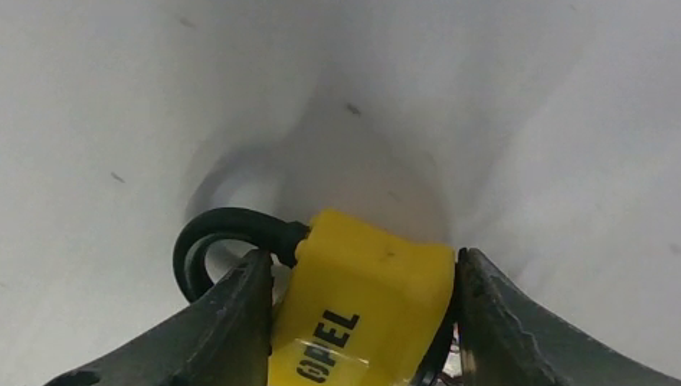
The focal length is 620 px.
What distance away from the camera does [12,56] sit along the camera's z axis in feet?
0.477

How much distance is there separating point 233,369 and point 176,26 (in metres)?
0.081

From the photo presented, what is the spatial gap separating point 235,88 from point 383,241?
4.9 centimetres

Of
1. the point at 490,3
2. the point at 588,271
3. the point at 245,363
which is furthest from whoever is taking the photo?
the point at 588,271

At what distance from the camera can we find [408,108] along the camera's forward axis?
147 millimetres

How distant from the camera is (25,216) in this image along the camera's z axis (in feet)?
0.524

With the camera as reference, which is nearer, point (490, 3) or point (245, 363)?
point (245, 363)

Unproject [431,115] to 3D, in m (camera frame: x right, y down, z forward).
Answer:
(0.022, -0.018, 0.147)

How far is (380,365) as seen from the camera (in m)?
0.138

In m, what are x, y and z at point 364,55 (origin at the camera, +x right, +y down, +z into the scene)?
(0.006, -0.031, 0.143)

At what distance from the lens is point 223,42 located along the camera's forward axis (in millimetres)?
143

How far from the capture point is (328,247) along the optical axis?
0.135 m

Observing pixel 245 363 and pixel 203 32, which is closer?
pixel 245 363

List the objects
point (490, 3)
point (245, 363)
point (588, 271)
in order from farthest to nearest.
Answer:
point (588, 271) → point (490, 3) → point (245, 363)

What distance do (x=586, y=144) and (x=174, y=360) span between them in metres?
0.110

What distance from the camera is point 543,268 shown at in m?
0.161

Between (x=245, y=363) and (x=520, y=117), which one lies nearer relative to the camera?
(x=245, y=363)

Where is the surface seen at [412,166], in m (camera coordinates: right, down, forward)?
(0.018, -0.007, 0.152)

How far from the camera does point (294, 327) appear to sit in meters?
0.139

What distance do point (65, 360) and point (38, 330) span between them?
0.011m

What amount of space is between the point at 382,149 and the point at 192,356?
7.9cm

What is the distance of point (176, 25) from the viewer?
0.142 m
